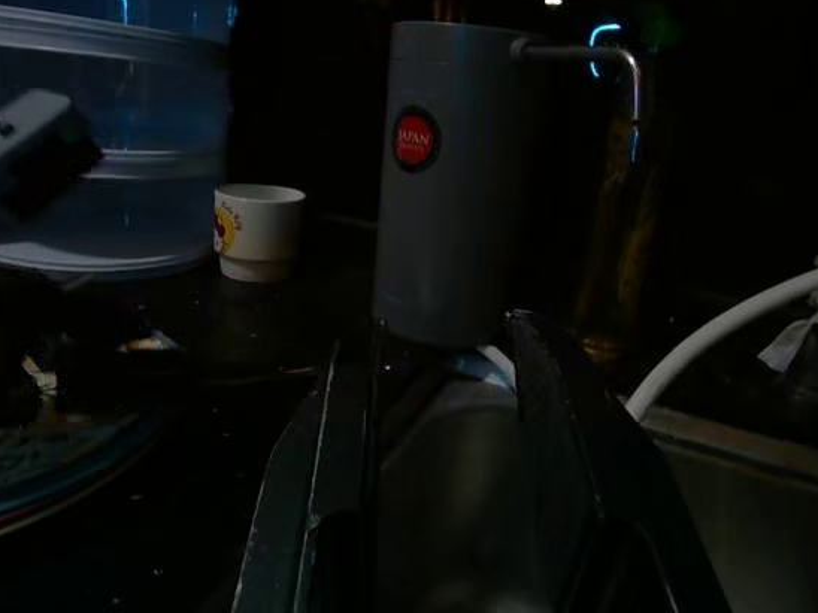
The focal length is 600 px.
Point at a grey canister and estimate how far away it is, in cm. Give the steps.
Location: (463, 112)
Endpoints: (382, 180), (524, 190)
Apparent span = sqrt((524 - 382)**2 + (190 - 180)**2) = 142 px
True span ~ 10.6 cm
Distance = focal length * true span / apparent span = 600 * 10.6 / 142 = 44.8 cm
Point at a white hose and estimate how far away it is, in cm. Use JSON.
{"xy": [694, 345], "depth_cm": 32.1}
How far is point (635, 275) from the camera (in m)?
0.448
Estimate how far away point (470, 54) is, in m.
0.394
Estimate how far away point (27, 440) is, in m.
0.259
